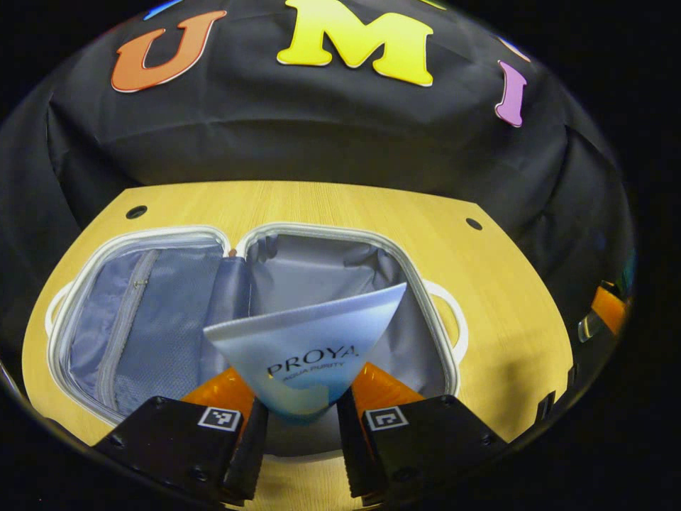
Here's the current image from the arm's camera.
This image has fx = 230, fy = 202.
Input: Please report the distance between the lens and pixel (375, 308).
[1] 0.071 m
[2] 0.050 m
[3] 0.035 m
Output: 1
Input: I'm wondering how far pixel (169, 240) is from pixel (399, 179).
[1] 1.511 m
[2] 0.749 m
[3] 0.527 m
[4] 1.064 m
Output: 3
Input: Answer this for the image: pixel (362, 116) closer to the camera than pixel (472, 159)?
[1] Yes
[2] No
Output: 1
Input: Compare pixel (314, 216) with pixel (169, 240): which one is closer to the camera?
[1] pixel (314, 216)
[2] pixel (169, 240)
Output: 2
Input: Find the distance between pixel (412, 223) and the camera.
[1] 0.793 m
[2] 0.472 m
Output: 2
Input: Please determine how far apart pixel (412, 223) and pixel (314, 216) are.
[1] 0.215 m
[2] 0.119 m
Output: 1
